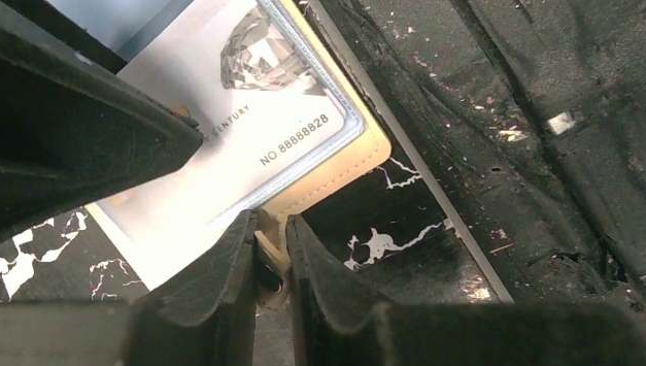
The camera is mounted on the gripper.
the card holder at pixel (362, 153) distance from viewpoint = 135 mm.
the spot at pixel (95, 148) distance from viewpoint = 94 mm.
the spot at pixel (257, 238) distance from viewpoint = 134 mm.
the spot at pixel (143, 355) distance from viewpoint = 36 mm.
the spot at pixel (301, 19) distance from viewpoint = 129 mm.
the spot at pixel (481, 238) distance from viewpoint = 151 mm.
